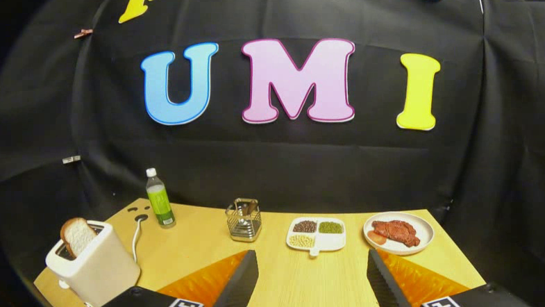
[request] Next: the worktop seen at (297, 291) or pixel (153, 79), which is closer to the camera?
[reply] the worktop seen at (297, 291)
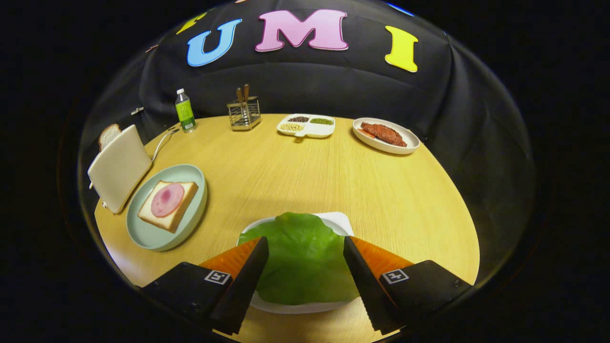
[request] Next: the white tray seen at (341, 220) or pixel (220, 173), which is closer to the camera?
[reply] the white tray seen at (341, 220)
